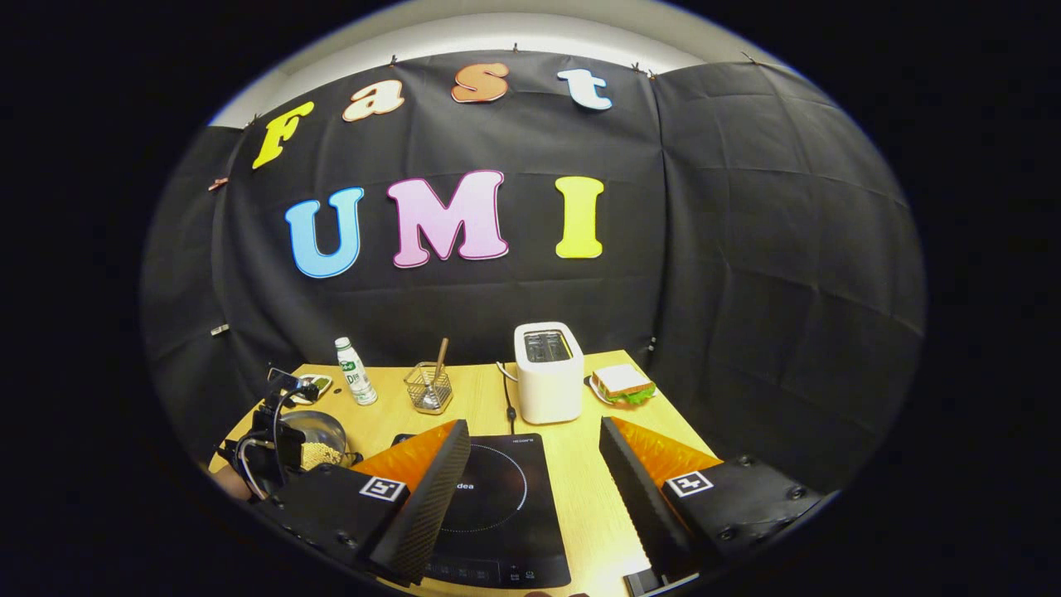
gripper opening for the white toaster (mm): 119
